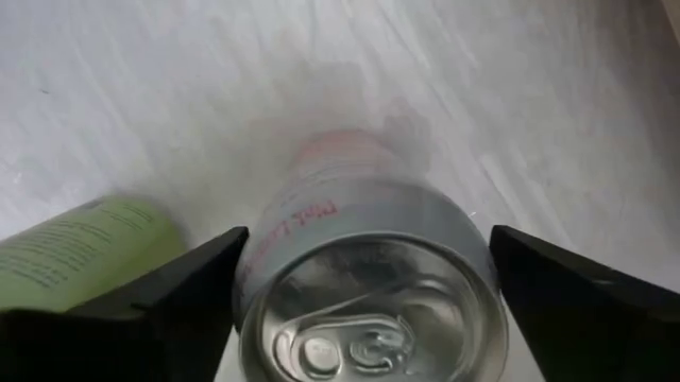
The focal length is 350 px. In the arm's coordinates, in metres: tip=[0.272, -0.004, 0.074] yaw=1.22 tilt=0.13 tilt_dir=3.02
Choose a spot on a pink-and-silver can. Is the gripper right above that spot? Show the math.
Pink-and-silver can: pixel (367, 277)
Spot straight below the gripper: (374, 250)
Error right in the picture ≈ -0.004 m
Error up in the picture ≈ 0.008 m, after correcting for the viewing angle (in raw pixels, the point is below the landing spot)
Picture right, in the arm's axes = (cos(yaw), sin(yaw)) = (cos(1.22), sin(1.22)) = (0.344, 0.939)
Picture up, in the arm's axes = (-sin(yaw), cos(yaw)) = (-0.939, 0.344)
Move = error right × picture right + error up × picture up = -0.004 × (0.344, 0.939) + 0.008 × (-0.939, 0.344) = (-0.009, -0.001) m
Goal = tip + move = (0.272, -0.004) + (-0.009, -0.001) = (0.263, -0.005) m
Length of the move = √((-0.009)² + (-0.001)²) = 0.009 m
Lined up (within 0.02 m)? 0.009 < 0.02, so yes
